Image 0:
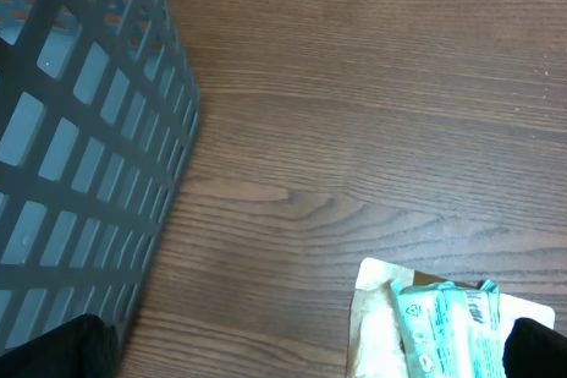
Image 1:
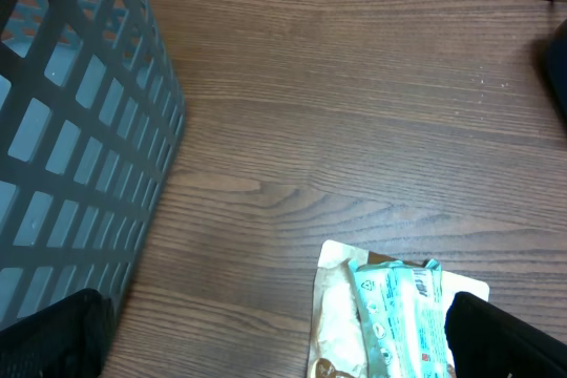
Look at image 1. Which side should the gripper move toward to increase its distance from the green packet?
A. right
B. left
B

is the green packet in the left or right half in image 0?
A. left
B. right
B

